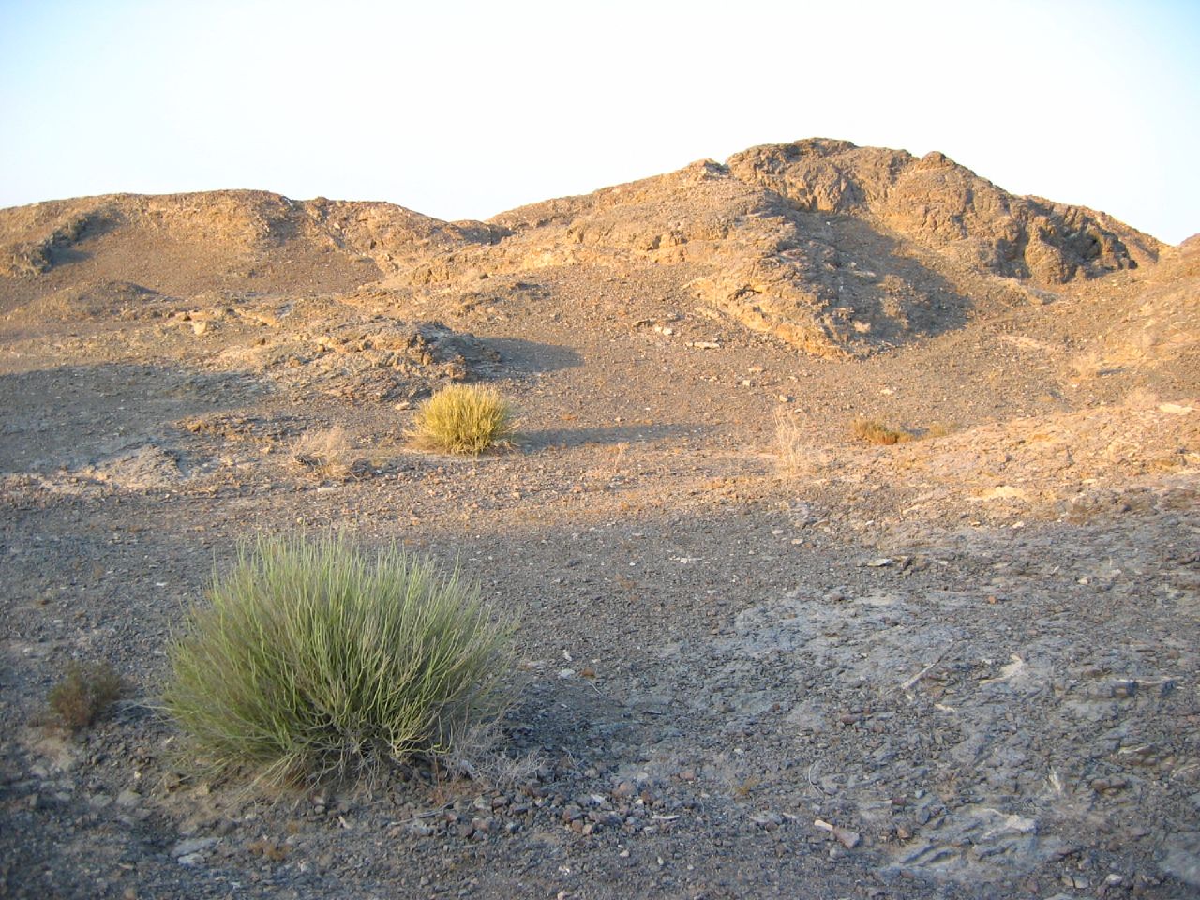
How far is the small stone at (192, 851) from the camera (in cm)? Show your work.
Endpoints: (172, 849), (216, 846)
Actual size ≈ 15.3 cm
Size in the image = sqrt((216 - 172)^2 + (849 - 846)^2) = 44 px
Focal length ≈ 920 px
Distance from the camera = focal length * actual size / size in the image = 920 * 15.3 / 44 = 319.9 cm
